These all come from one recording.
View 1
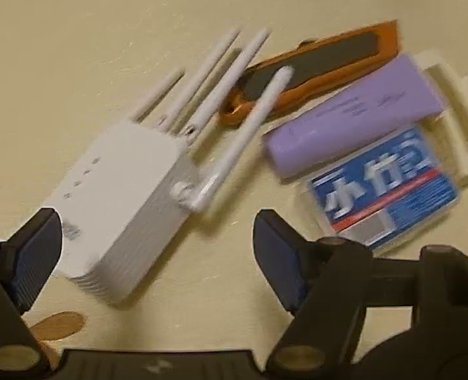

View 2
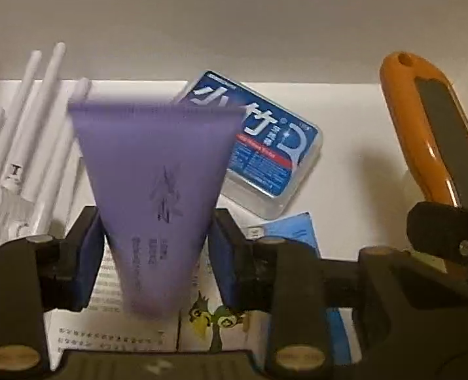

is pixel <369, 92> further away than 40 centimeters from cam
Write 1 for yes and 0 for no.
0

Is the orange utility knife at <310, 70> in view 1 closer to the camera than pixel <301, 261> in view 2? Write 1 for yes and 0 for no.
0

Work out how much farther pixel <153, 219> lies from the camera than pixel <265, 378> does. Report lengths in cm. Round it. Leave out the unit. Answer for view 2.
7

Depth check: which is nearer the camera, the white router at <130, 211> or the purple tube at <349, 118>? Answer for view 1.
white router

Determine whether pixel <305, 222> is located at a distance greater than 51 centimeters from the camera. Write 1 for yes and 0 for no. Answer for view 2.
0

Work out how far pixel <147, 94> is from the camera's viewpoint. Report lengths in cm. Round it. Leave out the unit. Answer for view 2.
30

